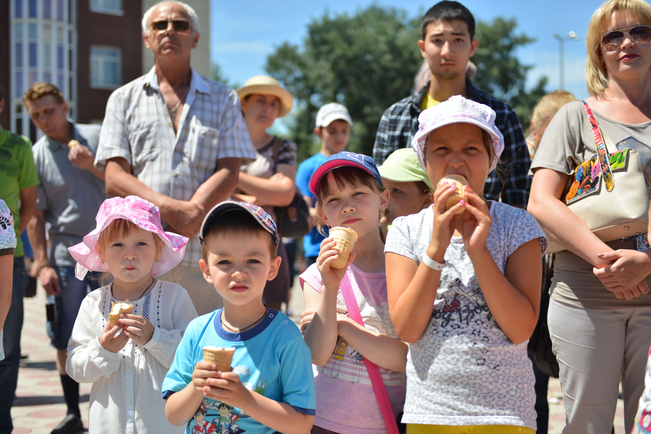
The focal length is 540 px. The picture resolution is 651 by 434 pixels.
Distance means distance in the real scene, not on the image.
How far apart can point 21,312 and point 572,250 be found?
12.2ft

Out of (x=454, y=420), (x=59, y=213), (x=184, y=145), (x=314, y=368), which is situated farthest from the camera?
(x=59, y=213)

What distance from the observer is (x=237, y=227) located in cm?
214

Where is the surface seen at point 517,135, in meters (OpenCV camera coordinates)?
(1.27, -0.54, 3.54)

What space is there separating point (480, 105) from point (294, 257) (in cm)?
531

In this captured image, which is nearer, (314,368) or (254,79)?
(314,368)

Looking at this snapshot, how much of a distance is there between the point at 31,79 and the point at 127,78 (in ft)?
16.3

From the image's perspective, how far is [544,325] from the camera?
11.0 feet

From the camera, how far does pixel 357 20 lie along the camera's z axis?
30467mm

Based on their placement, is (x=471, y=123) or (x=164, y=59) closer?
(x=471, y=123)

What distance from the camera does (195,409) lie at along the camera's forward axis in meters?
1.97

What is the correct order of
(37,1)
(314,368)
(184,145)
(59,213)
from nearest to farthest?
(314,368) → (184,145) → (59,213) → (37,1)

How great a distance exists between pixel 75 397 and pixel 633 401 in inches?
151

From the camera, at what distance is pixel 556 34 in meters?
30.0

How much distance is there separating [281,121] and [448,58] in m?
27.9

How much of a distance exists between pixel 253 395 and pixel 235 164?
2.13 metres

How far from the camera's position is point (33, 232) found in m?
4.86

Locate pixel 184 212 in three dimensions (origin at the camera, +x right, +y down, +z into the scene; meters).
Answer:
(-0.89, -0.03, 3.38)

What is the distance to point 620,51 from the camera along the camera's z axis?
2.81 metres

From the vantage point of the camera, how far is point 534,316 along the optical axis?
1959 millimetres

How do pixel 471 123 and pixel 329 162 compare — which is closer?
pixel 471 123

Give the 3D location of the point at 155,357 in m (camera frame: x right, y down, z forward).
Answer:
(-0.81, 0.67, 2.55)

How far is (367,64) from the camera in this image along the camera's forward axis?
28280mm
